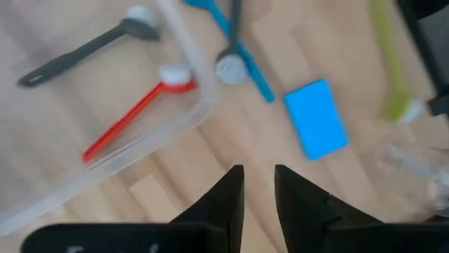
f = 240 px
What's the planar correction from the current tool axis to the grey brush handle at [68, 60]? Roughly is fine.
left by 24 cm / up by 4 cm
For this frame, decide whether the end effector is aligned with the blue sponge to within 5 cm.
nope
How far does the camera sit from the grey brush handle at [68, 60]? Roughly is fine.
about 32 cm
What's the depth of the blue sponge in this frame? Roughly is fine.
about 34 cm
